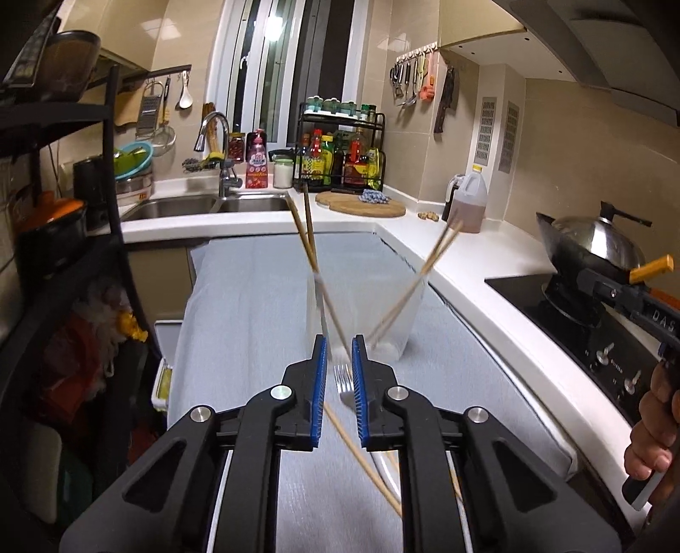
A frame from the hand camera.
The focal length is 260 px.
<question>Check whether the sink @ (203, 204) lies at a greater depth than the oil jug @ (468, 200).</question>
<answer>yes</answer>
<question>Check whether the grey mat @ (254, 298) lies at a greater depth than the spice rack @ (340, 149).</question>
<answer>no</answer>
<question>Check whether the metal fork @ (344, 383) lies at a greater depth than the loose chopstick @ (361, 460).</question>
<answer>yes</answer>
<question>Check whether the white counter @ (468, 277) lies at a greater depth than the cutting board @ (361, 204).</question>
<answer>no</answer>
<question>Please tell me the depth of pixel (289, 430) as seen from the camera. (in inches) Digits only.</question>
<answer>2.6</answer>
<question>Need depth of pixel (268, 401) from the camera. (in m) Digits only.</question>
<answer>0.074</answer>
